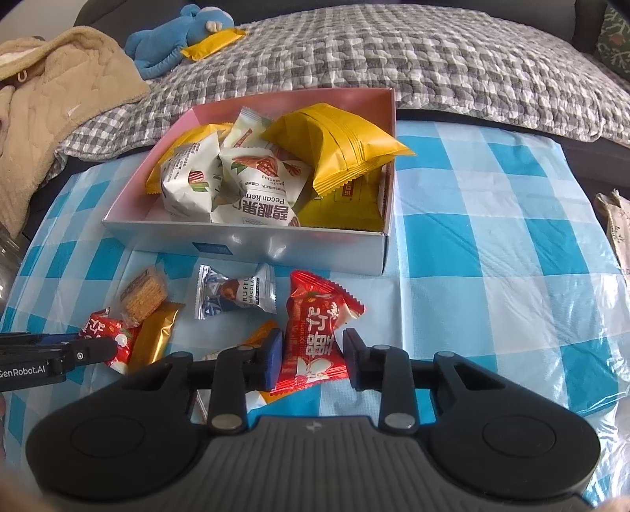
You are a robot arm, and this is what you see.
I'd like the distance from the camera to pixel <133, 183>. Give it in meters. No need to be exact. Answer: ~0.25 m
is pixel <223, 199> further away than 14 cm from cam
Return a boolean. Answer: true
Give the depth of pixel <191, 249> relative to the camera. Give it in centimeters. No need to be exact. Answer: ~22 cm
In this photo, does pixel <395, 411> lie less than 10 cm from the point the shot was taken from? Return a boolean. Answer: true
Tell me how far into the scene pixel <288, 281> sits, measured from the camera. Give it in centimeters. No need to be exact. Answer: ~20 cm
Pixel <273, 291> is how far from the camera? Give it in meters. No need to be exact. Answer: ~0.20 m
